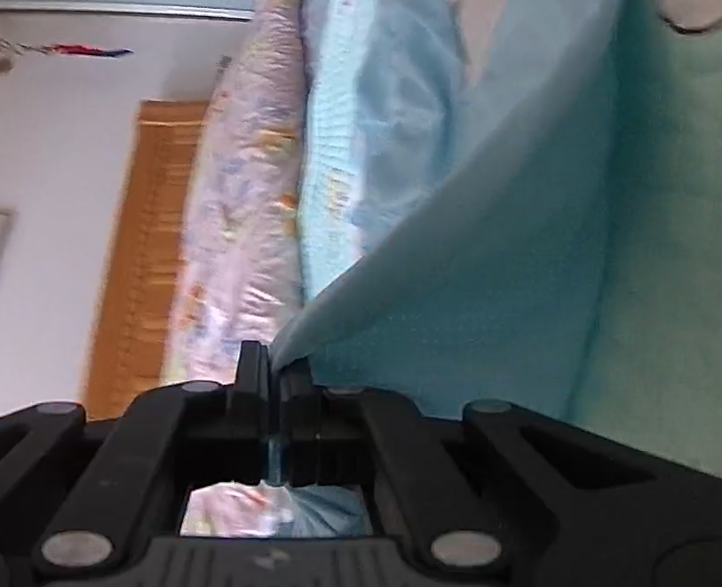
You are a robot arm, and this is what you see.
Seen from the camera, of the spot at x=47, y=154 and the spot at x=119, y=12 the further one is the spot at x=119, y=12.
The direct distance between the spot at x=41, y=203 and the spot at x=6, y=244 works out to 0.20 m.
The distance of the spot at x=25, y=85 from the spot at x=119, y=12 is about 0.63 m.
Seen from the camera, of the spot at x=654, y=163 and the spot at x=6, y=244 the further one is the spot at x=6, y=244.
